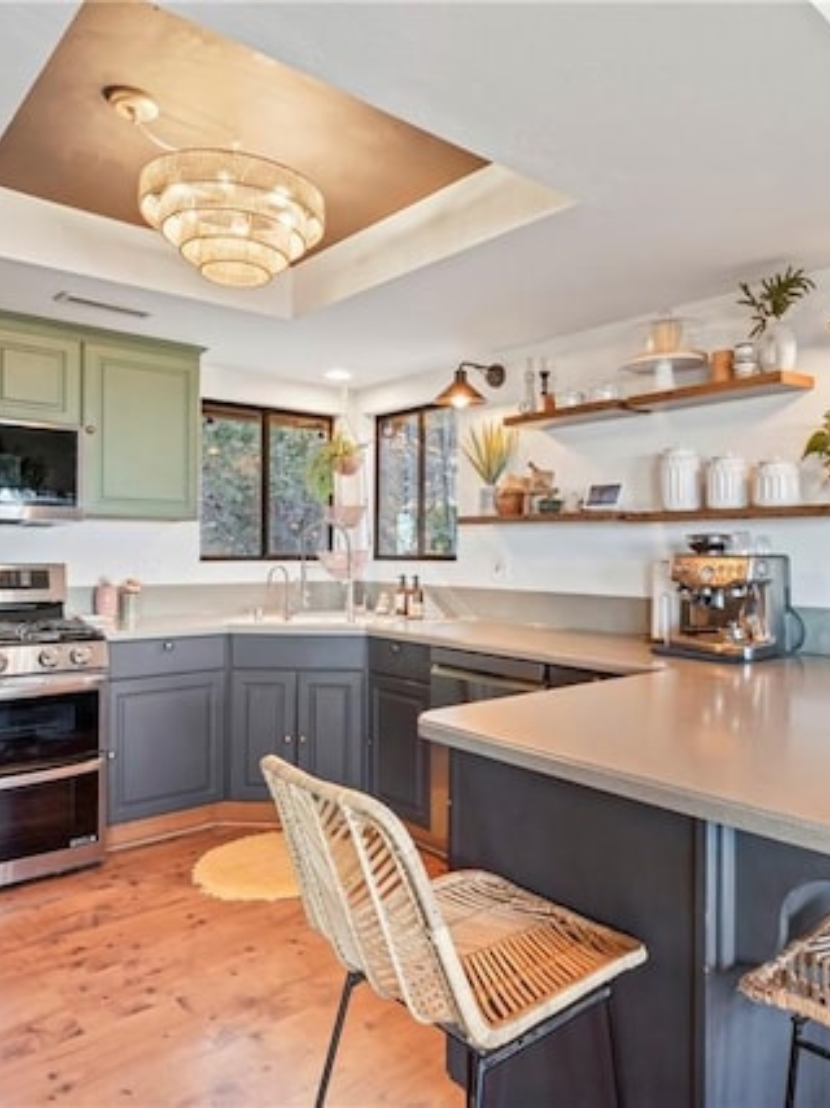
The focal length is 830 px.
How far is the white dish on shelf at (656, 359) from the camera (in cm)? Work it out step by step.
Edge pixels: (624, 365), (706, 359)
Real size ≈ 31.3 cm
Size in the image = √((706 − 624)² + (365 − 359)²) = 82 px
Distance from the camera = focal length × real size / size in the image = 830 × 31.3 / 82 = 316.8 cm
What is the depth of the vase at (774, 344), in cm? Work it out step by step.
Edge pixels: (776, 321), (776, 372)
Real size ≈ 17.4 cm
Size in the image = 372 − 321 = 51 px
Distance from the camera = focal length × real size / size in the image = 830 × 17.4 / 51 = 283.2 cm
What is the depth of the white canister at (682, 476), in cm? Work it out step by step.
Edge pixels: (679, 447), (679, 511)
Real size ≈ 24.3 cm
Size in the image = 511 − 447 = 64 px
Distance from the camera = focal length × real size / size in the image = 830 × 24.3 / 64 = 315.1 cm
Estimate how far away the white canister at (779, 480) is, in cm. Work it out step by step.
Edge pixels: (752, 486), (801, 486)
Real size ≈ 17.3 cm
Size in the image = 801 − 752 = 49 px
Distance from the camera = focal length × real size / size in the image = 830 × 17.3 / 49 = 293.0 cm
